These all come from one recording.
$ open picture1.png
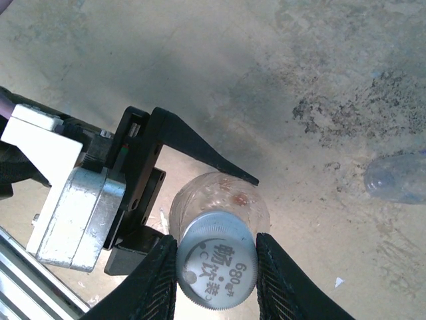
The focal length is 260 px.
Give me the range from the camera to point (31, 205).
0.370m
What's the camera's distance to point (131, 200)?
0.185m
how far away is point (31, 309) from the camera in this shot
0.357m
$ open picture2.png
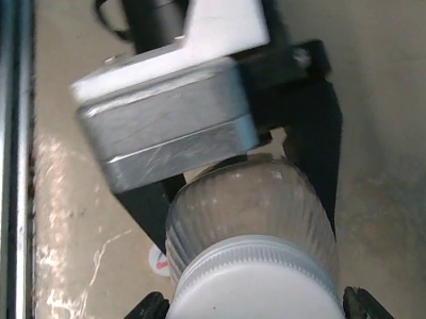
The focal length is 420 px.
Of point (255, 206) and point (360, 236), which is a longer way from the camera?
point (360, 236)
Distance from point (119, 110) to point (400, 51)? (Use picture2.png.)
0.391m
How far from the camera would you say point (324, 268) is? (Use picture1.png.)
0.340m
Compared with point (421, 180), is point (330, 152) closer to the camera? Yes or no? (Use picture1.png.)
no
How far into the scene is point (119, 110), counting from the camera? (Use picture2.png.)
0.103m
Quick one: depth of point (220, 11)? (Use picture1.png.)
0.383m
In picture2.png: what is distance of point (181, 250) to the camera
0.120m
